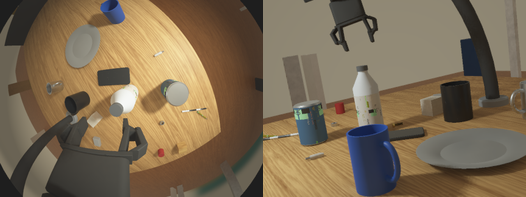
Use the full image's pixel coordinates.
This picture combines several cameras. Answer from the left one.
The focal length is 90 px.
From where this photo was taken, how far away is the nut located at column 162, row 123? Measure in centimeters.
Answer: about 38.1 cm
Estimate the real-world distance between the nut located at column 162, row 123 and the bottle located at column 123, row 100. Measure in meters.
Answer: about 0.251 m
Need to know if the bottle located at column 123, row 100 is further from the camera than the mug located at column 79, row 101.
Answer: no
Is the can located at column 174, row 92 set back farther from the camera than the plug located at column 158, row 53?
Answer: no
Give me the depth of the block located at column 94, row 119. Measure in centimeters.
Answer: about 37.9 cm
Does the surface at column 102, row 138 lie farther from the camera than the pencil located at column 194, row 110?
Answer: yes
